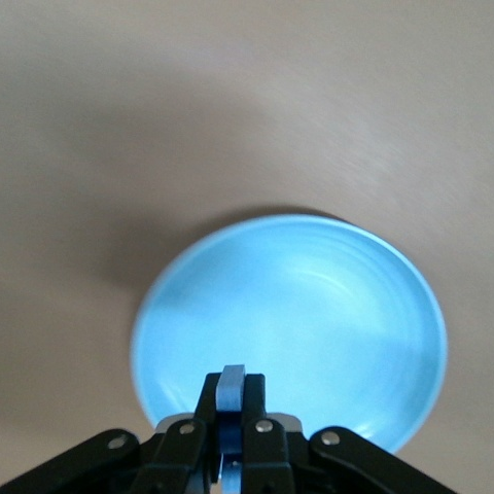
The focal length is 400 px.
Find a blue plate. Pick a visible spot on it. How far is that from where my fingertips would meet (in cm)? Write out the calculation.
Where the fingertips would meet: pixel (235, 393), depth ≈ 16.4 cm
Blue plate: pixel (306, 298), depth ≈ 25.9 cm
Ahead = object depth − fingertip depth = 25.9 − 16.4 = 9.5 cm
Right of the fingertips ≈ 4.0 cm
Down from the fingertips ≈ -2.7 cm
Total distance = √(ahead² + right² + down²) = √(9.5² + 4.0² + (-2.7)²) = 10.7 cm
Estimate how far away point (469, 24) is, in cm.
22.2
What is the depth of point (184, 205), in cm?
24.4
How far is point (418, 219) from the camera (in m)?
0.252
